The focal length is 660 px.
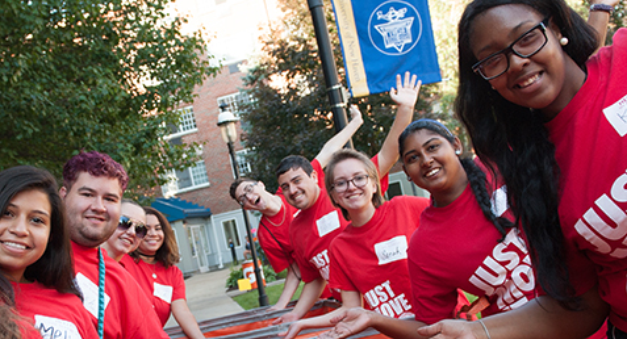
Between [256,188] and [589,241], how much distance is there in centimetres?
476

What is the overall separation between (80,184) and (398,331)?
189 cm

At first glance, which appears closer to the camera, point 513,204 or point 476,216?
point 513,204

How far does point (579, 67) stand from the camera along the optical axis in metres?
2.23

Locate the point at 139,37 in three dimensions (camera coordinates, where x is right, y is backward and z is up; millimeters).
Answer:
(-3717, -13807, 2829)

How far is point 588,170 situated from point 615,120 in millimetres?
170

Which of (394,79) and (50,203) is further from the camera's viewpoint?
(394,79)

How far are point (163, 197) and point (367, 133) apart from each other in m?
18.4

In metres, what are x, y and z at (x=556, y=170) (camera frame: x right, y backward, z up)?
(0.78, -2.15, 0.00)

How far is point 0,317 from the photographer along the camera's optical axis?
2.23 metres

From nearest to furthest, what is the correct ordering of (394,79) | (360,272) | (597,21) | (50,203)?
1. (50,203)
2. (597,21)
3. (360,272)
4. (394,79)

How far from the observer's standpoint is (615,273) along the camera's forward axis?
7.01 ft

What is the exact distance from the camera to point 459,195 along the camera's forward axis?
3.39 meters

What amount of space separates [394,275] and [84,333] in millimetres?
2257

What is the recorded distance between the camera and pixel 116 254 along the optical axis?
5.09 meters

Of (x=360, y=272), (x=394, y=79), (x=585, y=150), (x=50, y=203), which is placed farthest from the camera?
(x=394, y=79)

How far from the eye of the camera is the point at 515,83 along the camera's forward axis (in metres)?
2.14

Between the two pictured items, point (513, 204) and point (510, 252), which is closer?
point (513, 204)

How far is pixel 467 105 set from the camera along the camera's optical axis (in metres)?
2.48

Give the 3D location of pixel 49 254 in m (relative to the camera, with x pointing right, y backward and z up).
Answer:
(-1.19, -2.93, -0.38)

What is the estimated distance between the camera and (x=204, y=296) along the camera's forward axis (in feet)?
66.2

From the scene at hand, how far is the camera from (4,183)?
9.10 feet

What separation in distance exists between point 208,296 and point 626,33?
18.8 metres
